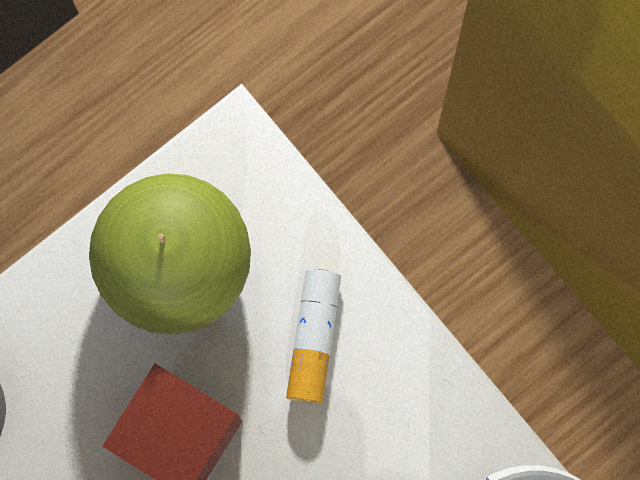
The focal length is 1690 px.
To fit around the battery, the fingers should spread 0.017m.
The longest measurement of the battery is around 0.067m.
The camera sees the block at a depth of 0.796m.
